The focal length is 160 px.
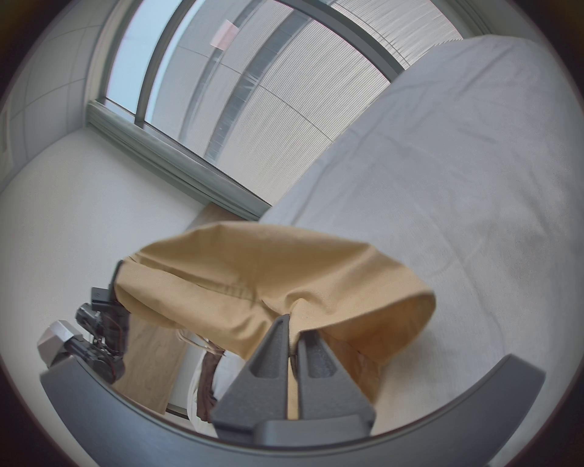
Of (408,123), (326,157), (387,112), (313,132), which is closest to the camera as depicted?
(408,123)

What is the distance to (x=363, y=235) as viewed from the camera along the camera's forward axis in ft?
0.85

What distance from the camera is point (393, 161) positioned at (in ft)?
0.92

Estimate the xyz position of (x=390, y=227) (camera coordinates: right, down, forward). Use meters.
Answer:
(0.150, -0.009, 0.214)

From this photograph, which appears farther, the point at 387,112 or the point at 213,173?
the point at 213,173

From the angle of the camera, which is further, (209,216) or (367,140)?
(209,216)

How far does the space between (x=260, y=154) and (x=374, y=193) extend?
3.568 ft

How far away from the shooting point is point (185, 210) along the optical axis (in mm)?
1204

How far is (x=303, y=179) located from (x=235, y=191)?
64.0 cm

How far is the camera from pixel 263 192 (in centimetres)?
135.2

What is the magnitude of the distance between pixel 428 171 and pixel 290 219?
0.51 m

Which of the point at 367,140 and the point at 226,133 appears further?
the point at 226,133

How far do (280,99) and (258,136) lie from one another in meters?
0.30

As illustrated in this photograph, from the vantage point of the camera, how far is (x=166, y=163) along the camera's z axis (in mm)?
1052

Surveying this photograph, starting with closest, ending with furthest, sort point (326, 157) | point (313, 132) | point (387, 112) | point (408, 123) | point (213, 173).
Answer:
point (408, 123) < point (387, 112) < point (326, 157) < point (313, 132) < point (213, 173)

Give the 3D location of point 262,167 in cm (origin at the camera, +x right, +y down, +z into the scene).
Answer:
(-24.2, -53.8, 122.2)

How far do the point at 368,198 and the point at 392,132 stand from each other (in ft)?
0.77

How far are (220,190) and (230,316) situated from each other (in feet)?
4.12

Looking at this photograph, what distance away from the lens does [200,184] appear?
1181 mm

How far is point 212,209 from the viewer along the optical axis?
129.2 cm

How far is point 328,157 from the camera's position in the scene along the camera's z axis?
70.6 cm

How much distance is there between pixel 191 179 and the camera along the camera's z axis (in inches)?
45.45

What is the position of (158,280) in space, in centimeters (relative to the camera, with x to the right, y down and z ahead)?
(-16.8, 5.9, 15.6)
